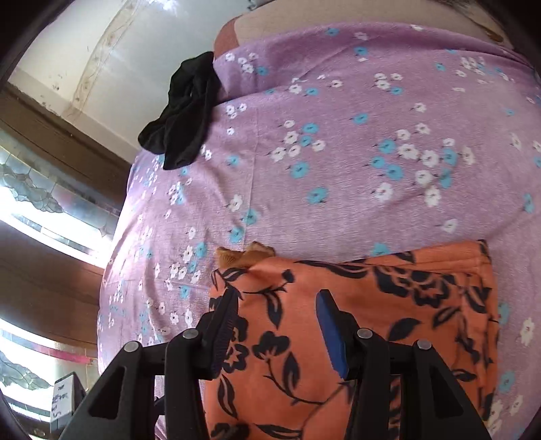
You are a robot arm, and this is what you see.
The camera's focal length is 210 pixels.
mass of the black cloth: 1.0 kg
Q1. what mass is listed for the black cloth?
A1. The black cloth's listed mass is 1.0 kg.

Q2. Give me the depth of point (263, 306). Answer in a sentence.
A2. I'd say 15.6 cm.

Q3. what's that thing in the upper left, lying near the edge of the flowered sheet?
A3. a small black cloth

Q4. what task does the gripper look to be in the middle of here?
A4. handling or folding clothes

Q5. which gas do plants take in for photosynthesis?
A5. carbon dioxide

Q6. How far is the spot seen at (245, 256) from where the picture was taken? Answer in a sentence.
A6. It's 18.5 cm away.

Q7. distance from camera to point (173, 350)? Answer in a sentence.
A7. Its depth is about 6.4 cm.

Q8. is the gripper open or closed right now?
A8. The gripper is open, with its black fingers spread apart.

